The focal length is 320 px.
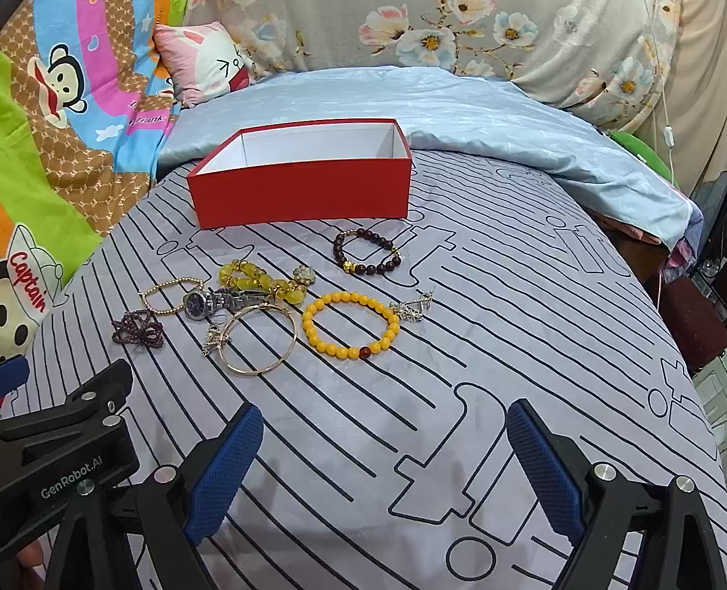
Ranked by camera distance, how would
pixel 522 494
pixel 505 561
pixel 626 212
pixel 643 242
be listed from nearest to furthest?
pixel 505 561 → pixel 522 494 → pixel 626 212 → pixel 643 242

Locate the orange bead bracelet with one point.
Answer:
[350, 326]

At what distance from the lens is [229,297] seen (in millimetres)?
240

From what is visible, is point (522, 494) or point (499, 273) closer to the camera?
point (522, 494)

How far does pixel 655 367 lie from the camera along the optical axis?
0.183 meters

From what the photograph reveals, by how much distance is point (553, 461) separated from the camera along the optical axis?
68 mm

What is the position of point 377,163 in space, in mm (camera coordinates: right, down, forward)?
(12, -121, 280)

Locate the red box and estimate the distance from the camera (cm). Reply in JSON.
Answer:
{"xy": [300, 197], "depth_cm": 30.4}

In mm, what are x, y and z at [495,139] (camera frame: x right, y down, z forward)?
(219, -270, 474)

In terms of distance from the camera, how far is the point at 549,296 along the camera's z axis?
0.794 feet

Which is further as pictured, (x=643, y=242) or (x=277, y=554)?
(x=643, y=242)

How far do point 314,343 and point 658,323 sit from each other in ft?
1.051

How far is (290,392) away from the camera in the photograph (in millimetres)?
189

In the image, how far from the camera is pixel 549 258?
10.98 inches

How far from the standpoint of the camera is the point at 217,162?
348mm

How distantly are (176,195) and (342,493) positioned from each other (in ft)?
1.441

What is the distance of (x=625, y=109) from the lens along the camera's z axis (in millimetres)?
766

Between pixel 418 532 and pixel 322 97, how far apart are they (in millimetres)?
831

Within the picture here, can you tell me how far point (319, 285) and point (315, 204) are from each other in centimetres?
9.7

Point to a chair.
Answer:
(707, 317)
